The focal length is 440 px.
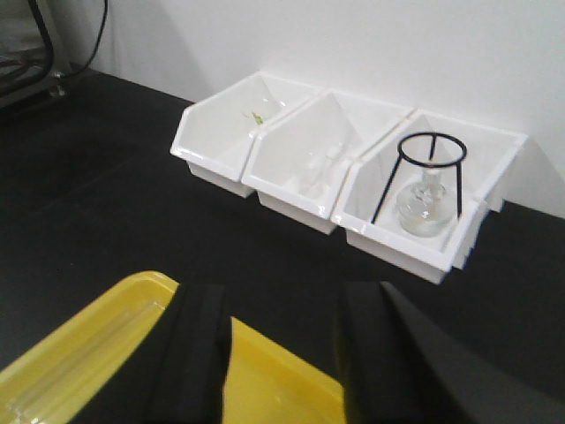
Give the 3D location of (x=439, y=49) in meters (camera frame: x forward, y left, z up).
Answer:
(0.596, -0.212, 0.200)

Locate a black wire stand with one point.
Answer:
(426, 164)

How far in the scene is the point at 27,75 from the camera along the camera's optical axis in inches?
40.21

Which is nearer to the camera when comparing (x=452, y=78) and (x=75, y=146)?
(x=452, y=78)

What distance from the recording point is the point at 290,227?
2.091ft

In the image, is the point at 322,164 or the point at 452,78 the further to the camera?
the point at 322,164

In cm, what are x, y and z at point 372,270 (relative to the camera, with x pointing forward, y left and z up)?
(55.9, -11.5, -9.3)

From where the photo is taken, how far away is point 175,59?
960mm

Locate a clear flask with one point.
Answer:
(419, 212)

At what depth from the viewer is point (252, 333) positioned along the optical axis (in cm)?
46.0

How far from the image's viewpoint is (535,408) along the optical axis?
0.06m

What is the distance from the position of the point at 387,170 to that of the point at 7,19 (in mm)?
872

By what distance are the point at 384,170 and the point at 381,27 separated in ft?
0.69

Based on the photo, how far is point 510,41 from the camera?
0.54 meters

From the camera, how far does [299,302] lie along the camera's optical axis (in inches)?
20.78

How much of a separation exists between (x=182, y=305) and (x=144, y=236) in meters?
0.57

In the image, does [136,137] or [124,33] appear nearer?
[136,137]

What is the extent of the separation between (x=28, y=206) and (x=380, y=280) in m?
0.57

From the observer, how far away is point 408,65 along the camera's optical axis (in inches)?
25.06
